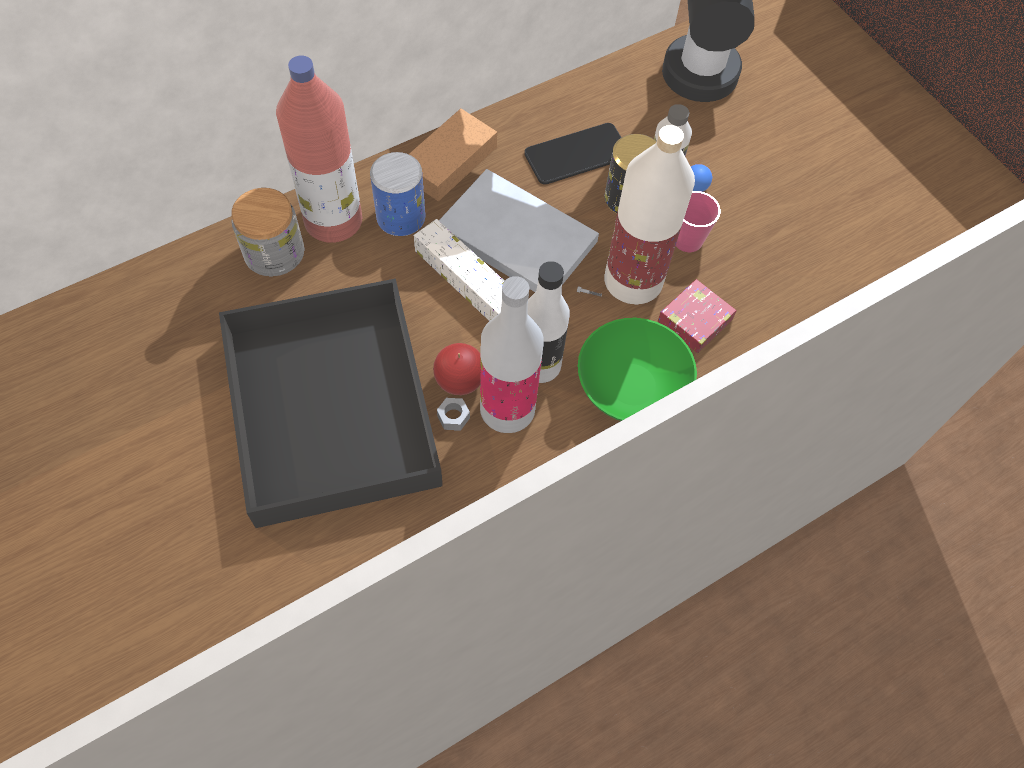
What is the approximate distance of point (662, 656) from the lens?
199.8cm

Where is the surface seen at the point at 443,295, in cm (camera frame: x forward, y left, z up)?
(141.8, 10.0, 12.9)

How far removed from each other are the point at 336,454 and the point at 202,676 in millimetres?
537

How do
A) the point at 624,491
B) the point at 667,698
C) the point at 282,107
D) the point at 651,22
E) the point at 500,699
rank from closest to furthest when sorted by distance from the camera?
1. the point at 624,491
2. the point at 282,107
3. the point at 500,699
4. the point at 667,698
5. the point at 651,22

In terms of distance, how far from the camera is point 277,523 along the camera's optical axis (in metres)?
1.249

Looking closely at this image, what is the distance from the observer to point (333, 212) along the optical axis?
1393mm

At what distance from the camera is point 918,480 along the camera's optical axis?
219.9 centimetres

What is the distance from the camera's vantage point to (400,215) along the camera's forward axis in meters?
1.414

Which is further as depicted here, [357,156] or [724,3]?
[357,156]

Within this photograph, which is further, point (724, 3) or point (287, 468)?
point (724, 3)

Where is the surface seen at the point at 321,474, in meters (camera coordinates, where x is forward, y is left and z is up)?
(1.279, 0.251, -0.119)

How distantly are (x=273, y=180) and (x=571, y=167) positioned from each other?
2.267 ft

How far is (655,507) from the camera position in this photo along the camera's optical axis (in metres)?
1.167

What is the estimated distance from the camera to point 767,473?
1.387 m

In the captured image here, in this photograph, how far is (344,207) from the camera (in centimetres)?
139.6

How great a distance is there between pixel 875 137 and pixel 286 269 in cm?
96.6

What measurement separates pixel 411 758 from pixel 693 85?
1263mm
